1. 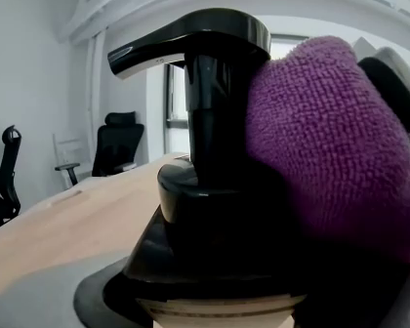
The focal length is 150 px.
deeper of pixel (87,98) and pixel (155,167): pixel (87,98)
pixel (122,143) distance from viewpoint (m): 1.29
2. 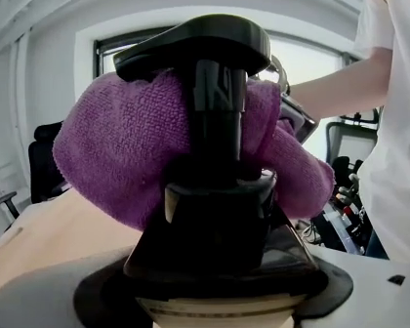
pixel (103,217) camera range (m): 0.33
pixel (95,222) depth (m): 0.31
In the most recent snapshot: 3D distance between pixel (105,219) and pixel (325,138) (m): 1.63
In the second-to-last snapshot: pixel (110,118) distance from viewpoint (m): 1.33
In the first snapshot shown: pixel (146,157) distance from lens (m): 1.46
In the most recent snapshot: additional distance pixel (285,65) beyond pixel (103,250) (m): 0.93
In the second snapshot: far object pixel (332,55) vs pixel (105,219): pixel (332,55)
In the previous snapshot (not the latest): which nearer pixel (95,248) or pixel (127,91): pixel (95,248)
